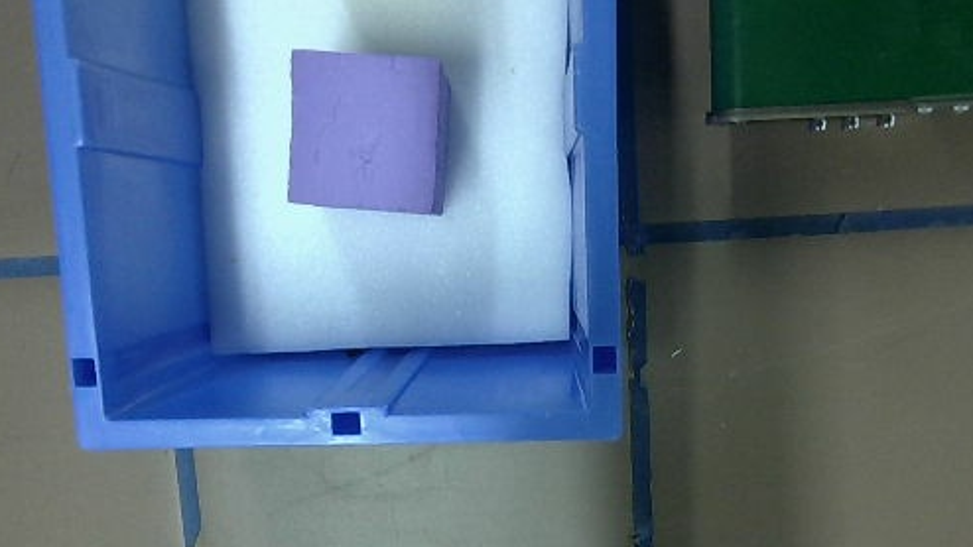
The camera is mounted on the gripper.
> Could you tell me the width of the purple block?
0.06 meters
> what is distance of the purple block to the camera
0.37 meters
